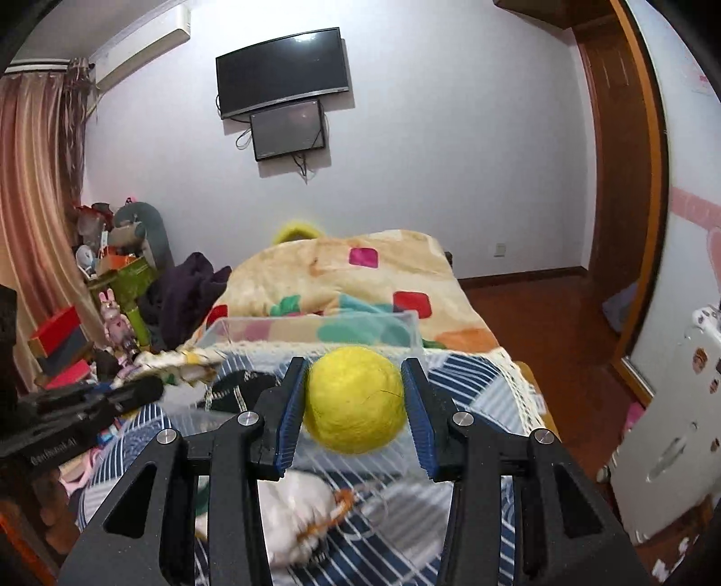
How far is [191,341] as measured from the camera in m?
0.677

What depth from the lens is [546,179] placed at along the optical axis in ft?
4.576

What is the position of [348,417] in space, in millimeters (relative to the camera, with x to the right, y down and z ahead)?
(-2, 42, 93)

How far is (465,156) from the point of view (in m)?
1.369

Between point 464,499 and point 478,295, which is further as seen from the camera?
point 478,295

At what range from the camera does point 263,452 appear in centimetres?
6.5

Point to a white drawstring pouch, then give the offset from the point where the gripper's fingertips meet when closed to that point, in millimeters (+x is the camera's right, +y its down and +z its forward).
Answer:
(293, 509), offset (-39, 96, 8)

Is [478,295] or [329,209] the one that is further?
[478,295]

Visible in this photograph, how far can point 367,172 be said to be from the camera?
142.7cm

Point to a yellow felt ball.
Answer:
(354, 400)

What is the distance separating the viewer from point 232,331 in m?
0.353

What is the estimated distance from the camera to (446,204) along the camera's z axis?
150.9 cm

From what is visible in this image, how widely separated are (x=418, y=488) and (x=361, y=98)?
161.9 centimetres

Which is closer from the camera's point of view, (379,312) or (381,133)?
(379,312)

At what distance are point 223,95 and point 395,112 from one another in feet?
3.187

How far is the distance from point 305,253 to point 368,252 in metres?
0.193

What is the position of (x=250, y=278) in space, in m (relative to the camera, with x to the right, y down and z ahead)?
(-0.312, -0.064, 0.811)

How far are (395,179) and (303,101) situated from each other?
26.59 inches

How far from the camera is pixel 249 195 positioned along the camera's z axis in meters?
1.466
